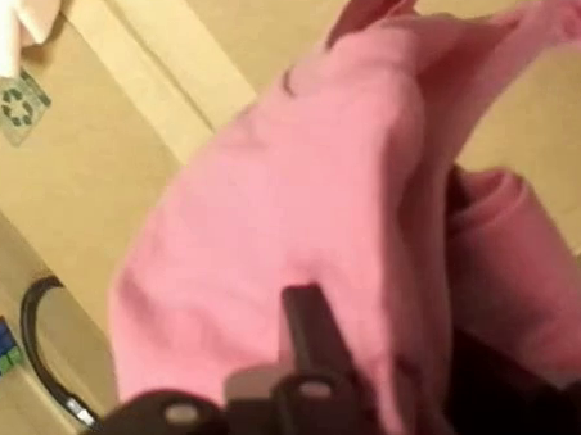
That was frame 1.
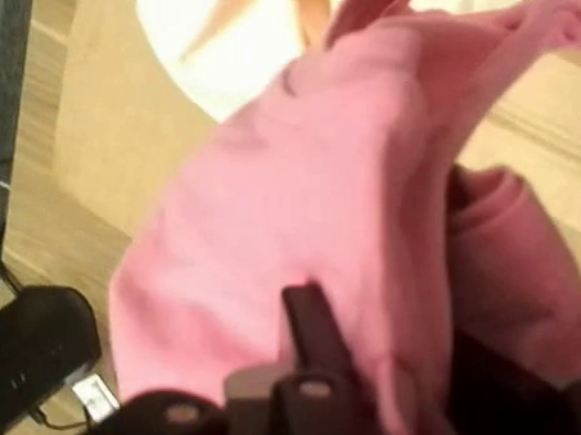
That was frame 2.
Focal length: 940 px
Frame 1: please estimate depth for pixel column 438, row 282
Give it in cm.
About 14.7 cm from the camera.
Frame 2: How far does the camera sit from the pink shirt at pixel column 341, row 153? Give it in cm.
Maybe 15.4 cm.
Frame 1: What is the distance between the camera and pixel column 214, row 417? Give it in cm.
Looks like 11.9 cm.
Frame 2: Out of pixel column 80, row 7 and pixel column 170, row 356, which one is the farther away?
Probably pixel column 80, row 7.
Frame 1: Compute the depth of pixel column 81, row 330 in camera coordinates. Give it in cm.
Approximately 102.4 cm.
